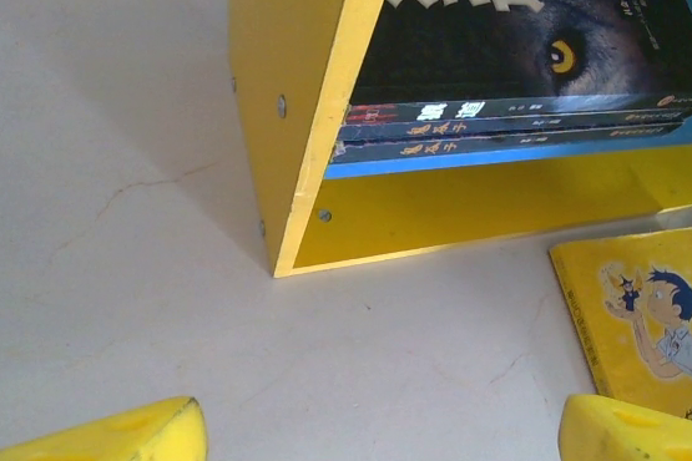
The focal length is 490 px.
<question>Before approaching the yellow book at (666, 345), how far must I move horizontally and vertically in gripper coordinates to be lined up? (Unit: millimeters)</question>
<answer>227 millimeters right, 170 millimeters down.</answer>
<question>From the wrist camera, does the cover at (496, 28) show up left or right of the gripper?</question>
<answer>Right.</answer>
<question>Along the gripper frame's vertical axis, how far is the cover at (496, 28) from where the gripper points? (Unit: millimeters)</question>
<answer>62 millimeters up.</answer>
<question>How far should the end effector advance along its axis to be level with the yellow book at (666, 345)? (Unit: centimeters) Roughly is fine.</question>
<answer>Approx. 24 centimeters.</answer>
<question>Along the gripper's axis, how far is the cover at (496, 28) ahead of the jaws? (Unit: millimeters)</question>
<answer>Approx. 171 millimeters.</answer>
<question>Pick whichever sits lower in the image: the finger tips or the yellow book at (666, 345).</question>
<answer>The finger tips.</answer>
